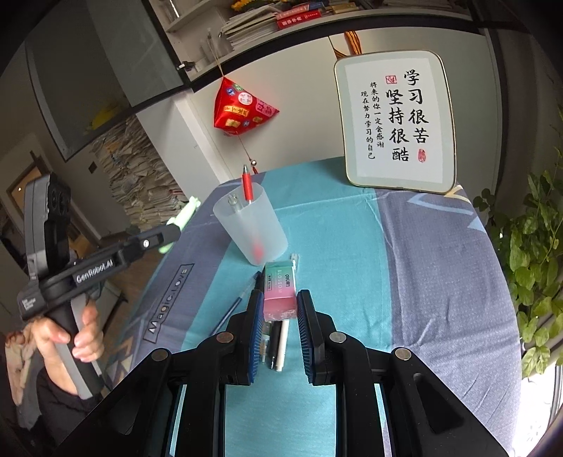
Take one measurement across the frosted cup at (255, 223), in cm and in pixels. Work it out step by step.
True size ~ 6.4 cm
Opposite edges: (232, 238), (274, 211)
Size in pixels = sqrt((274 - 232)**2 + (238 - 211)**2) = 50 px
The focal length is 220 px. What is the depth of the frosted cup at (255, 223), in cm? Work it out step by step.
Distance from the camera = focal length * true size / size in pixels = 220 * 6.4 / 50 = 28.2 cm
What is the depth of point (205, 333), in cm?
25.4
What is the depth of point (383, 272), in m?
0.23
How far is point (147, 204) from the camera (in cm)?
126.8
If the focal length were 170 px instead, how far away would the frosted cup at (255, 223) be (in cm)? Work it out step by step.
Distance from the camera = focal length * true size / size in pixels = 170 * 6.4 / 50 = 21.8 cm
